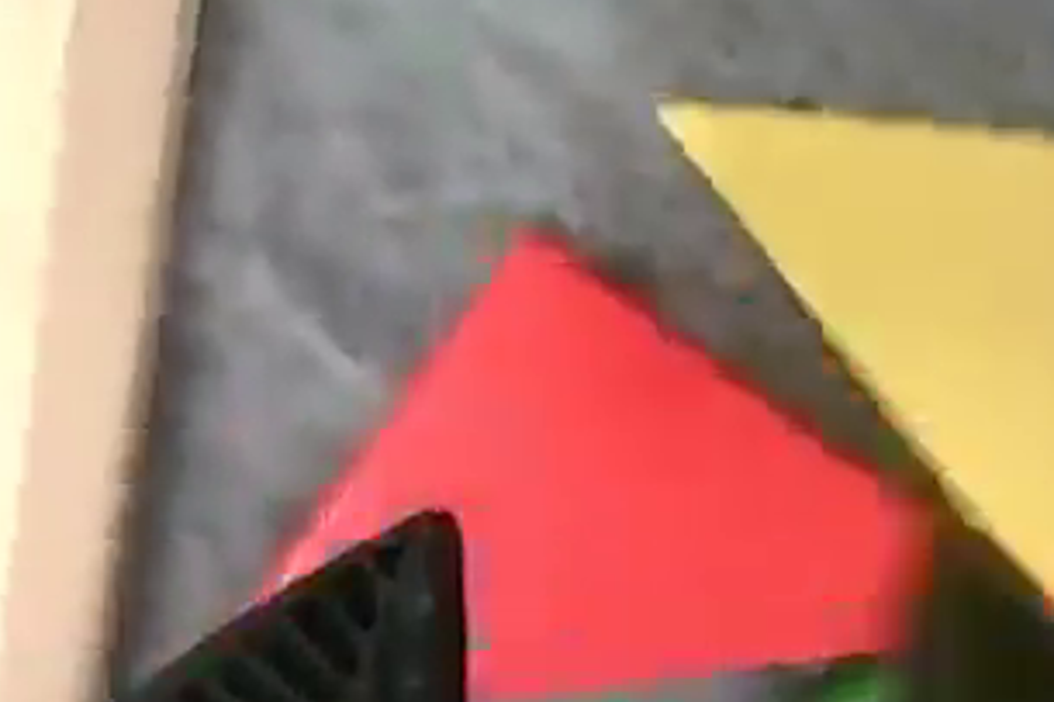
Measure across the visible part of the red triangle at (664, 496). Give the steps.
Physical size: about 4.2 cm
Opposite edges: (519, 701), (746, 383)
Size in the image = sqrt((746 - 519)^2 + (701 - 383)^2) = 391 px
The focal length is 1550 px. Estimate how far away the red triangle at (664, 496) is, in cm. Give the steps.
Depth = focal length * physical size / size in the image = 1550 * 4.2 / 391 = 16.6 cm
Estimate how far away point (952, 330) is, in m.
0.15
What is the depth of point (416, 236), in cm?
16.4
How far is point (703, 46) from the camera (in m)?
0.16
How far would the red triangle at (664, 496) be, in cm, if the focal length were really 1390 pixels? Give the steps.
Depth = focal length * physical size / size in the image = 1390 * 4.2 / 391 = 14.9 cm
